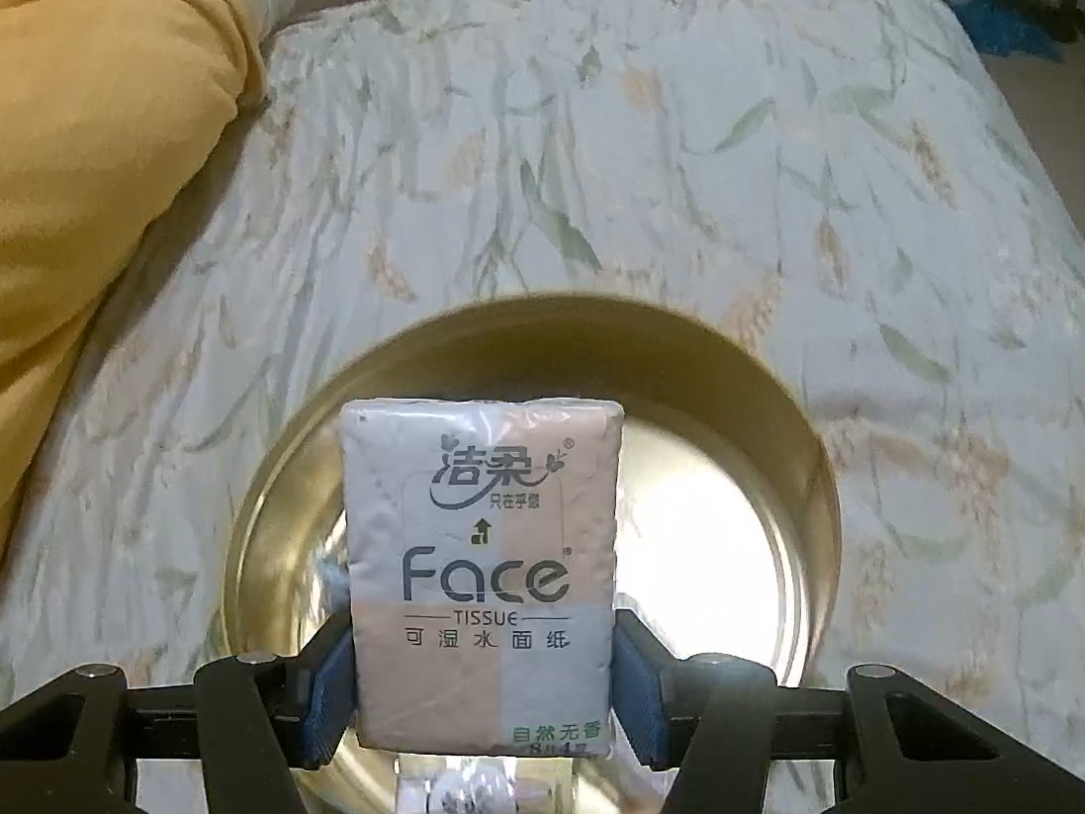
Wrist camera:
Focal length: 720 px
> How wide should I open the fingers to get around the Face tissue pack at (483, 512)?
about 5cm
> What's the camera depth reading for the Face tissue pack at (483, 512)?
about 12cm
